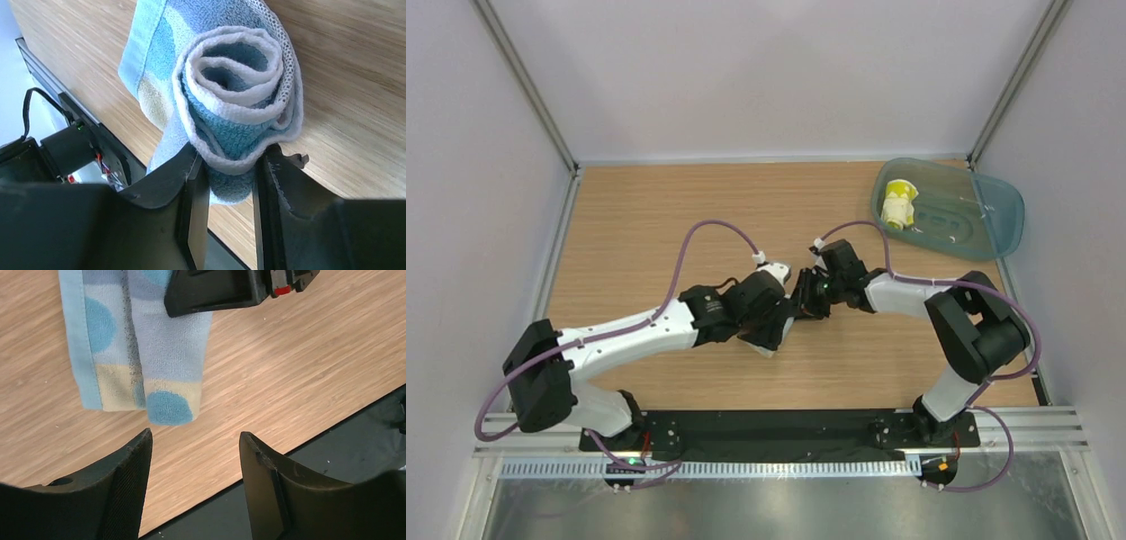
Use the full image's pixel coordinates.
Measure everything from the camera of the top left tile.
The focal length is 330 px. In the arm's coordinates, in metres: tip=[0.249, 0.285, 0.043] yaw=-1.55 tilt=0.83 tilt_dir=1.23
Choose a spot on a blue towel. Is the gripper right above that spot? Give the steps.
Blue towel: pixel (221, 75)
Where the gripper would land: (275, 108)
Offset right in the picture ≈ 0.002 m
Offset up in the picture ≈ 0.036 m
Picture right, in the arm's axes = (cos(yaw), sin(yaw)) = (cos(-1.55), sin(-1.55)) = (0.021, -1.000)
Picture up, in the arm's axes = (-sin(yaw), cos(yaw)) = (1.000, 0.021)
Move = offset right × picture right + offset up × picture up = 0.002 × (0.021, -1.000) + 0.036 × (1.000, 0.021) = (0.036, -0.001) m
Target = tip + move = (0.249, 0.285) + (0.036, -0.001) = (0.285, 0.284) m
Distance to move = √(0.036² + (-0.001)²) = 0.036 m
Lined up (within 0.02 m)? 0.036 ≥ 0.02, so no
